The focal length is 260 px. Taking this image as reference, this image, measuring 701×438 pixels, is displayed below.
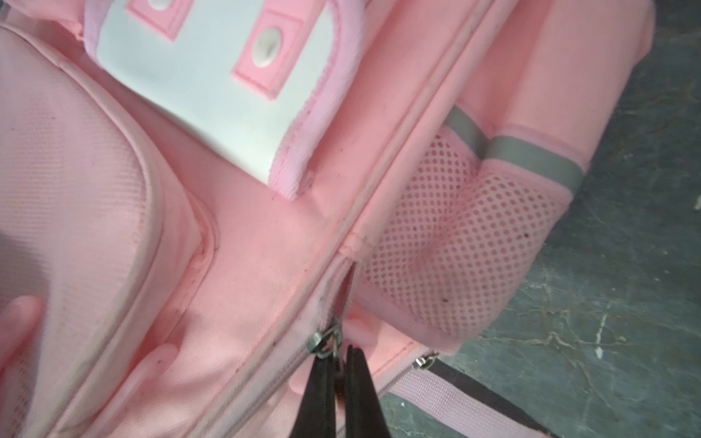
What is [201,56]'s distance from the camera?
91 millimetres

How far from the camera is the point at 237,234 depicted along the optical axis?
0.309ft

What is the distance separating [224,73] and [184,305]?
0.080 metres

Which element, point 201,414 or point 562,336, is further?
point 562,336

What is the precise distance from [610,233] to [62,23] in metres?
0.302

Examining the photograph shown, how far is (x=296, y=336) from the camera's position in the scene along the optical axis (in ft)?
0.287

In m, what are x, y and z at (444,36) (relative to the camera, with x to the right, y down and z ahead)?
(0.029, -0.053, 0.081)

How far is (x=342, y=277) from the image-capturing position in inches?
3.40

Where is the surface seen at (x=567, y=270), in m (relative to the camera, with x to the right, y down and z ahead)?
(0.129, 0.029, 0.159)

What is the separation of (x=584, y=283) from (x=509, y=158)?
0.116 meters

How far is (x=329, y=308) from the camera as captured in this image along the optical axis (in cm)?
8.7

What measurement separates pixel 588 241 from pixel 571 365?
2.83 inches

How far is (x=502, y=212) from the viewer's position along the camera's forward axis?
9.5cm

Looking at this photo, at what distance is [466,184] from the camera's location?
10.0cm

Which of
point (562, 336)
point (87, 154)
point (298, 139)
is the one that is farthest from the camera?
point (562, 336)

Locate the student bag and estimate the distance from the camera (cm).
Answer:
(258, 246), 9.2 cm

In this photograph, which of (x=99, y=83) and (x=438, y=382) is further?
(x=438, y=382)

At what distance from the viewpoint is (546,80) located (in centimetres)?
9.2
